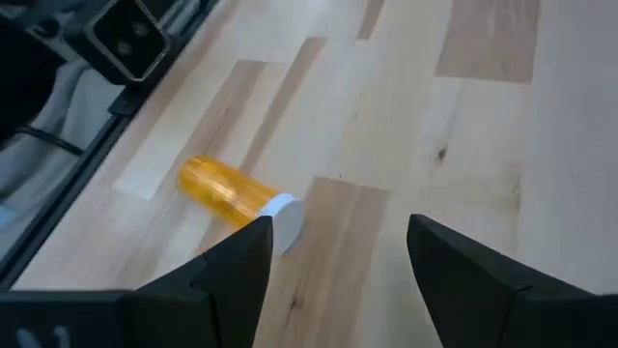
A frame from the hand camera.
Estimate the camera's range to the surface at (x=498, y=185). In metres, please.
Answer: 0.132 metres
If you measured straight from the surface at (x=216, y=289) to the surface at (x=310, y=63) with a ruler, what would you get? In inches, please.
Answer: 6.6 inches
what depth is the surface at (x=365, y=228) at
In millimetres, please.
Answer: 137 millimetres
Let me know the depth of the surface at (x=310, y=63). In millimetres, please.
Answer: 197 millimetres
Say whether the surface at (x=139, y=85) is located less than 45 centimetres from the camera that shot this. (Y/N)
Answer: Y
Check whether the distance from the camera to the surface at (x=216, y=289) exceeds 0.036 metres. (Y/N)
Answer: Y
